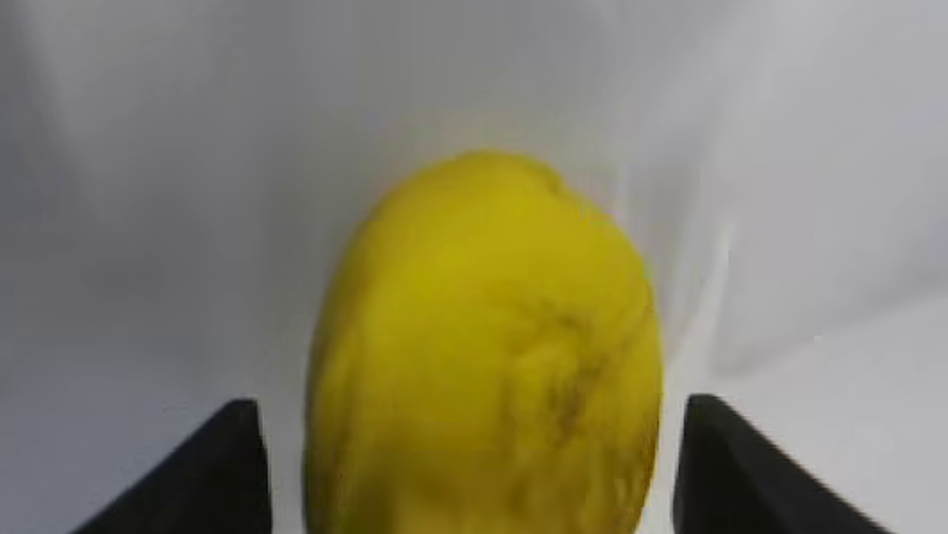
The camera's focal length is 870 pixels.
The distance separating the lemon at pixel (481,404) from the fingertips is 2.5 cm.
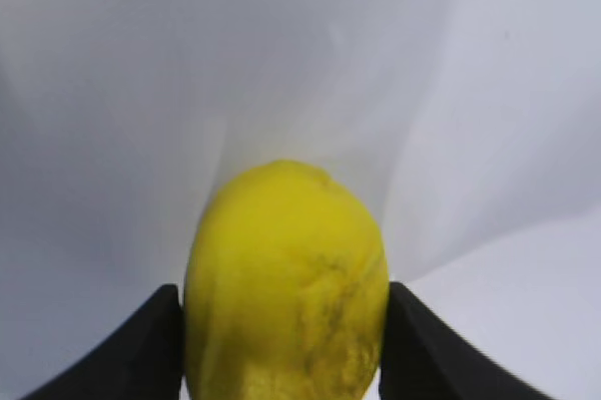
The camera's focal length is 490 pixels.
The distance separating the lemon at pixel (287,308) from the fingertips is 2.5 cm.
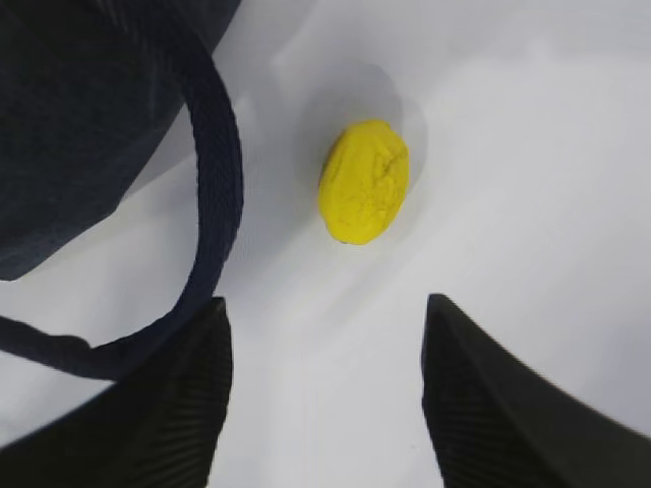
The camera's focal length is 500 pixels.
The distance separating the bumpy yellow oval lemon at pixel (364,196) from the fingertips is 16.2 cm.
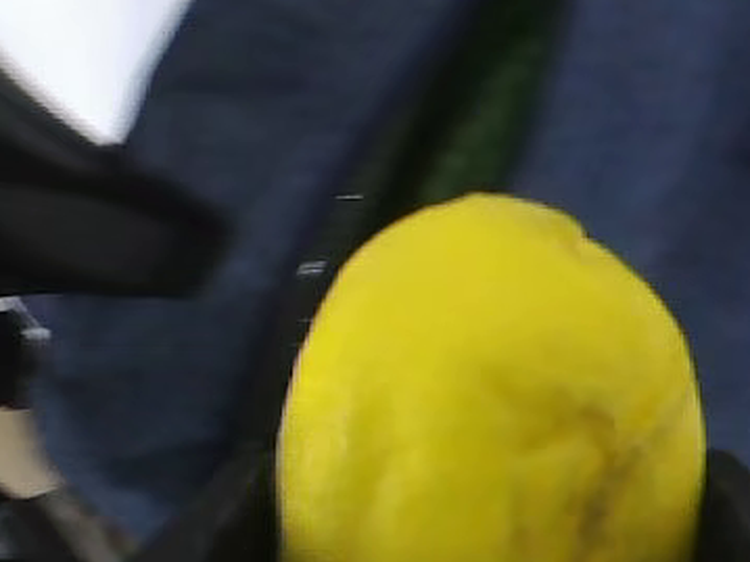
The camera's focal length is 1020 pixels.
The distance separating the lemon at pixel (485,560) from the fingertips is 2.2 cm.
